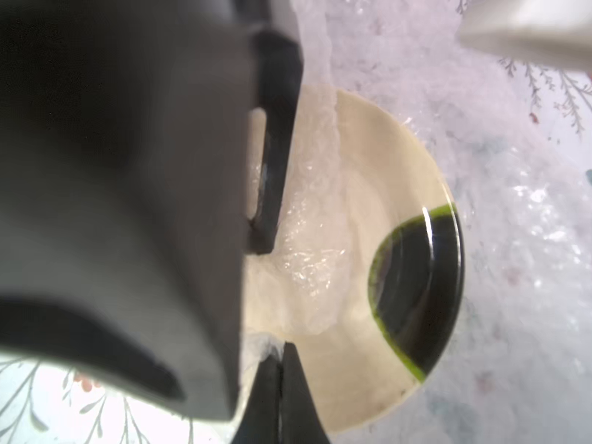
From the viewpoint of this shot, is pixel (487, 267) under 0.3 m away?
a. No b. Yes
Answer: b
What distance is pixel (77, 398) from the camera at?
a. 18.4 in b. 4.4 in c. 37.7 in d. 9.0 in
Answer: b
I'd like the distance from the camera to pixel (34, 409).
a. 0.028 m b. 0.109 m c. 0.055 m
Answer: b
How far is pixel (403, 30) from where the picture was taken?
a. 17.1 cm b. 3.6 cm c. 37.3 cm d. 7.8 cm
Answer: a
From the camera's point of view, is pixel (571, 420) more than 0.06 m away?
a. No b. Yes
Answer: b
